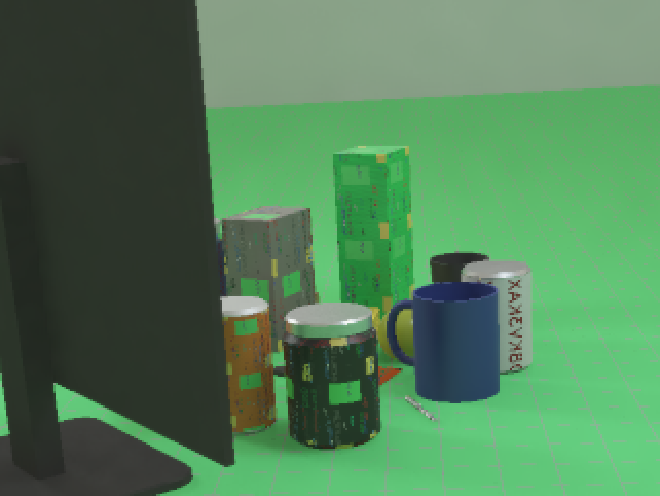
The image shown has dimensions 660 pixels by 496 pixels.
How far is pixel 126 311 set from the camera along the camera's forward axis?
36.20 inches

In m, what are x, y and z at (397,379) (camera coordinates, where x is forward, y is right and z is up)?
(1.317, 0.072, -0.140)

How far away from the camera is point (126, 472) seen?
3.490ft

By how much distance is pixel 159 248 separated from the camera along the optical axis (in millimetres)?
860

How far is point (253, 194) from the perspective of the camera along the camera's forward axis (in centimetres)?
265.6

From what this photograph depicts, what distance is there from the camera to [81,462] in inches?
43.11

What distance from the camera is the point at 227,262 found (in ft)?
4.769

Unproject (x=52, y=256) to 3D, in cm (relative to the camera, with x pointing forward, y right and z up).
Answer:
(101.2, -22.5, -0.7)

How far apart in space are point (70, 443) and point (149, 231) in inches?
14.02

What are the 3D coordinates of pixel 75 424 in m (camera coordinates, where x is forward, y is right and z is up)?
(1.197, -0.248, -0.172)

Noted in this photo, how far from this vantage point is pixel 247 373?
115.6 cm

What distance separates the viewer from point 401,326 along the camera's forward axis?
53.20 inches

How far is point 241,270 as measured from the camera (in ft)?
4.742
